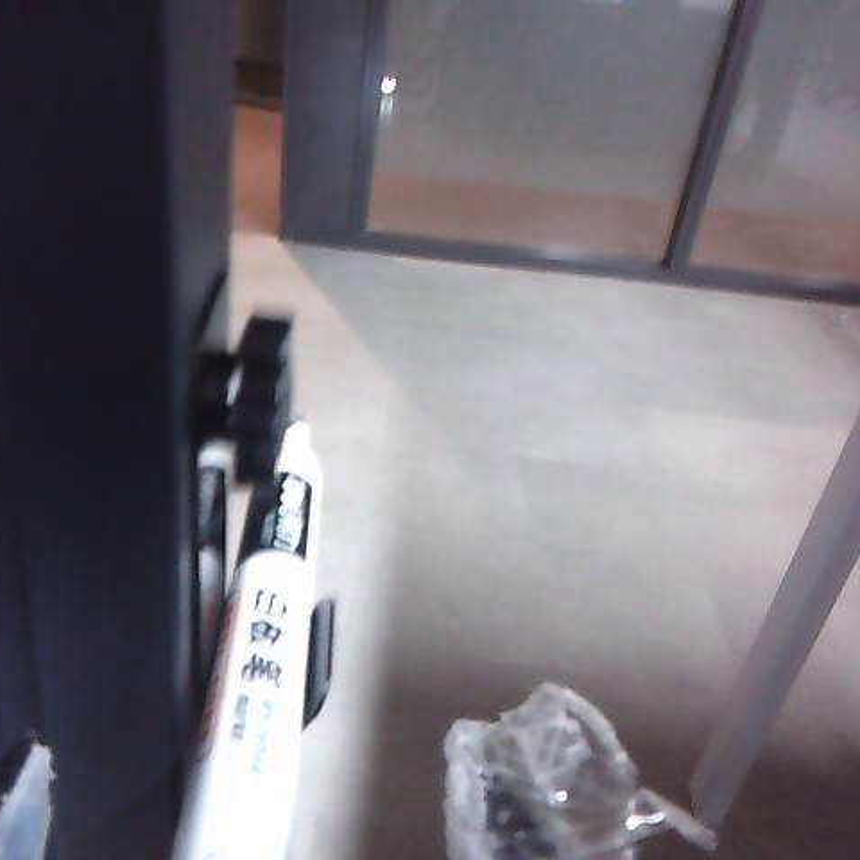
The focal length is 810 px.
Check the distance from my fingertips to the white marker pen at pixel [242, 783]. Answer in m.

0.018 meters

